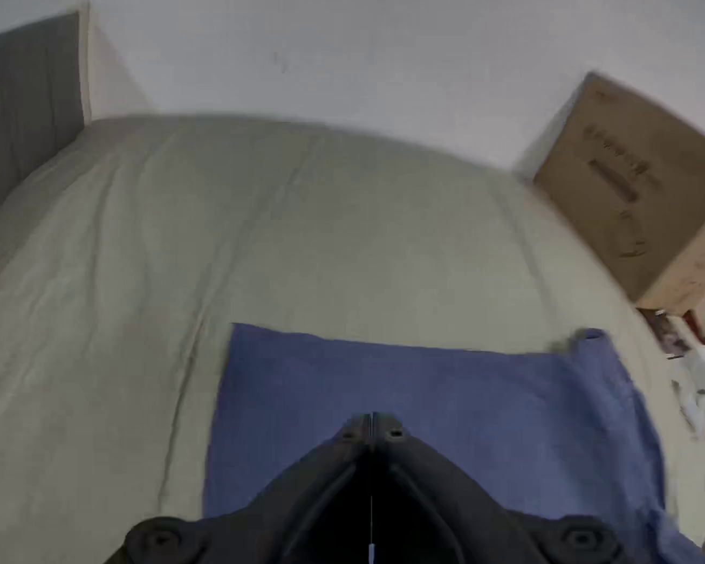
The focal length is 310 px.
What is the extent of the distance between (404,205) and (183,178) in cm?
40.5

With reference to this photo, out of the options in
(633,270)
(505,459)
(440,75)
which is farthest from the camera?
(440,75)

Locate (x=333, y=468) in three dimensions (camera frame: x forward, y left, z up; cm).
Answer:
(7.6, 0.6, -5.2)

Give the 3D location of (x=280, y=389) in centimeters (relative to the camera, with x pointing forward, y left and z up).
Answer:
(26.8, 6.7, -9.8)

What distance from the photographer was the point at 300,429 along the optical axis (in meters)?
0.246

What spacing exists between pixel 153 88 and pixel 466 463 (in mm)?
1039

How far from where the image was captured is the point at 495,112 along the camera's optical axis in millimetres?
793

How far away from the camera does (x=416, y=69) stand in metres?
0.696

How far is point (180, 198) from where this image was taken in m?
0.431

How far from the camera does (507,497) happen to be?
0.229 meters

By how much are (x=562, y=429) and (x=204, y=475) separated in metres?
0.396

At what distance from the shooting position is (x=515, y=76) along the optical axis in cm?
70.2

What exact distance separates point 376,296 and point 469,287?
0.504ft

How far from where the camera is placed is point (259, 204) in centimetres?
46.0

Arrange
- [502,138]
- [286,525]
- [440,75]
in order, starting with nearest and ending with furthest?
[286,525] → [440,75] → [502,138]

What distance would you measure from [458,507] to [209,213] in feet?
1.514

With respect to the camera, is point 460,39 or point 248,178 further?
point 460,39

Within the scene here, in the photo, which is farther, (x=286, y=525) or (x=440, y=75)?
(x=440, y=75)

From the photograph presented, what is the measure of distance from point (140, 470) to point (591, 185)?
1153mm

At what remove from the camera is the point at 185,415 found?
230 millimetres

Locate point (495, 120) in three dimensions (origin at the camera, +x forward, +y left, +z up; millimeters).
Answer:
(813, -442, 514)

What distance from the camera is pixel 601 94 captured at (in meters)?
0.639
